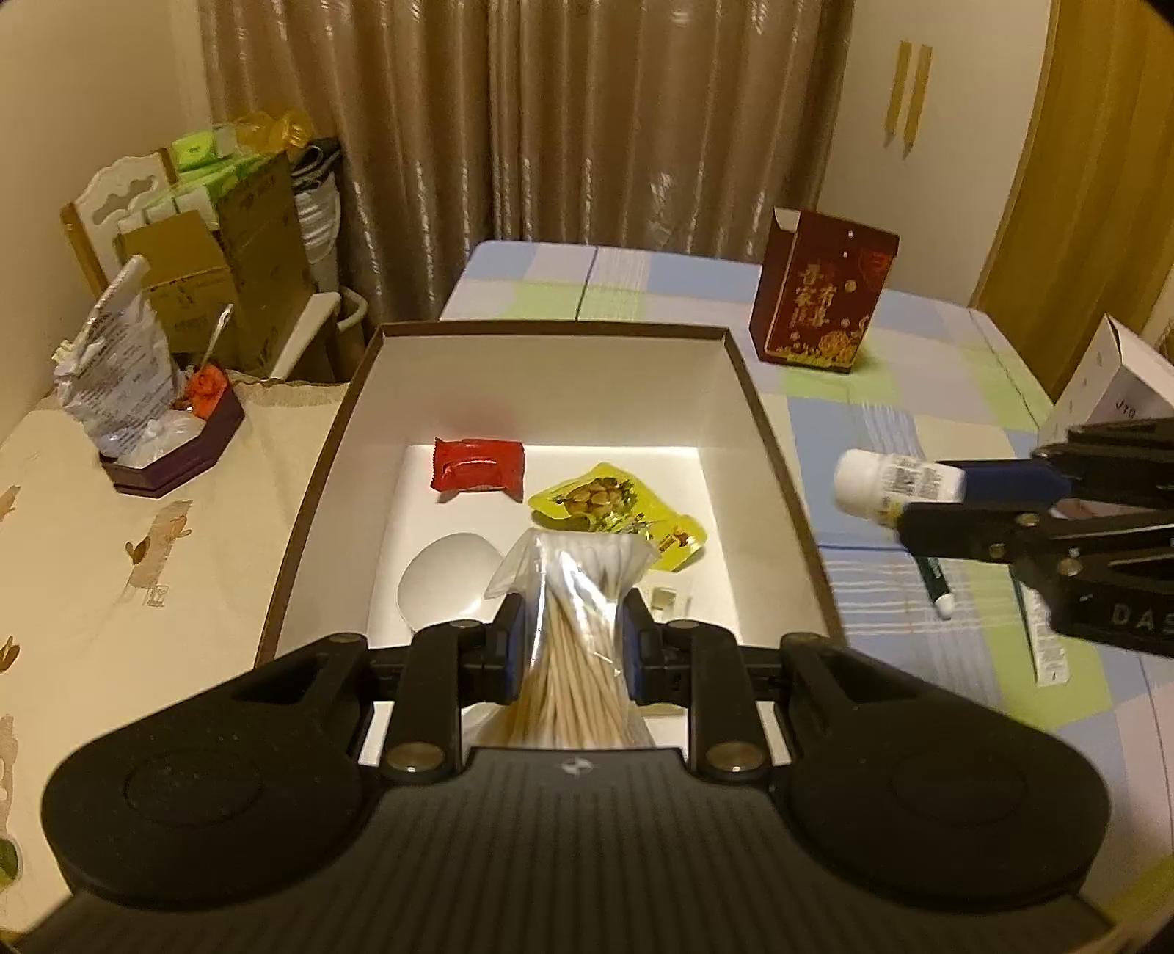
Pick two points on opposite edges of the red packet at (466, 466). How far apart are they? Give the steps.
Actual size: about 6.8 cm
Opposite edges: (434, 464), (523, 472)
Size in the image = sqrt((523 - 434)^2 + (472 - 464)^2) = 89 px
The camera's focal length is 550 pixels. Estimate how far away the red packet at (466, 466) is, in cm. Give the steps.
Depth = focal length * actual size / size in the image = 550 * 6.8 / 89 = 42.0 cm
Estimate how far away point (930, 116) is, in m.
0.726
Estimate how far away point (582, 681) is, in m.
0.124
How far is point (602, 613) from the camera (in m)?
0.134
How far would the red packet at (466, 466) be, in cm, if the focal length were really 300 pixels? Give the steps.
Depth = focal length * actual size / size in the image = 300 * 6.8 / 89 = 22.9 cm
